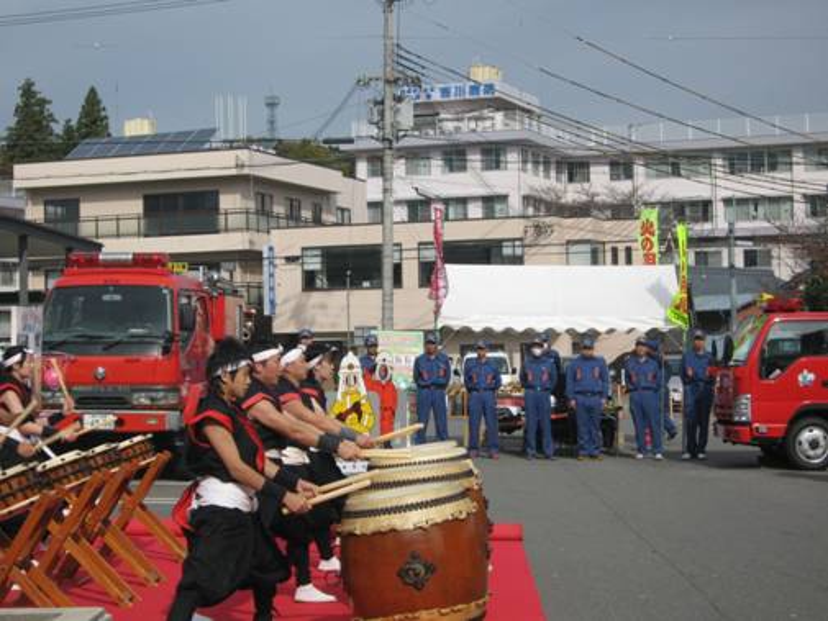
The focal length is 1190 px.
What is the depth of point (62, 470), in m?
8.148
